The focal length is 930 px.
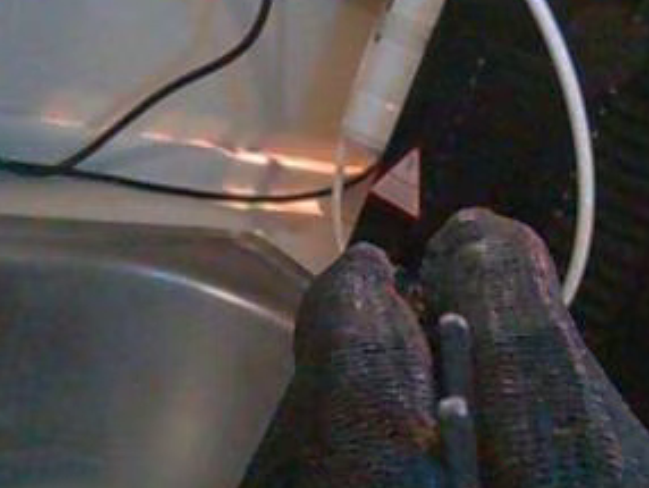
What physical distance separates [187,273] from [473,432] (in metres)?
0.490

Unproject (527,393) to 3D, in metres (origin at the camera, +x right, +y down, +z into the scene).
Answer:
(0.015, 0.011, 0.068)

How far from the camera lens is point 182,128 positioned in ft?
2.119

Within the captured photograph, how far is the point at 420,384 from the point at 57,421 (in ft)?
1.647

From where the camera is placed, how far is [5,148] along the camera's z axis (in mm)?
552

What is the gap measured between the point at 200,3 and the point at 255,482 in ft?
1.856

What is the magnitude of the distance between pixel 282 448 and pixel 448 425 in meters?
0.012

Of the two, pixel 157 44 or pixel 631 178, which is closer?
pixel 631 178

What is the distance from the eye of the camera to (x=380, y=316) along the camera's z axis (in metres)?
0.082

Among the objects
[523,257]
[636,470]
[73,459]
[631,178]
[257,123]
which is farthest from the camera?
[257,123]

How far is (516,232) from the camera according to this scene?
9.6cm

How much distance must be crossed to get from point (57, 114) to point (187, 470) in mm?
232

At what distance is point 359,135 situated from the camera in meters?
0.632

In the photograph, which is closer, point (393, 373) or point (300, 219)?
point (393, 373)

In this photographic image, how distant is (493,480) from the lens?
0.064 m

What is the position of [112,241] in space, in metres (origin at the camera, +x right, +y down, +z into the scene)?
(-0.122, -0.001, 0.535)

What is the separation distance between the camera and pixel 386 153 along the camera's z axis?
1.984ft

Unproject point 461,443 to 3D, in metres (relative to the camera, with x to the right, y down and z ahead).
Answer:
(0.010, 0.014, 0.066)

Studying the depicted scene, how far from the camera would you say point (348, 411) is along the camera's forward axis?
2.67 inches

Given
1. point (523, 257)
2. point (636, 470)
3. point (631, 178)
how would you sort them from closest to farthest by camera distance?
point (636, 470), point (523, 257), point (631, 178)

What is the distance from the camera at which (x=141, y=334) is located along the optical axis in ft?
1.765

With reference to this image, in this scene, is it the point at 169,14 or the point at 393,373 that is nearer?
the point at 393,373

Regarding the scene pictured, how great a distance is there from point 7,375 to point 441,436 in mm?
480
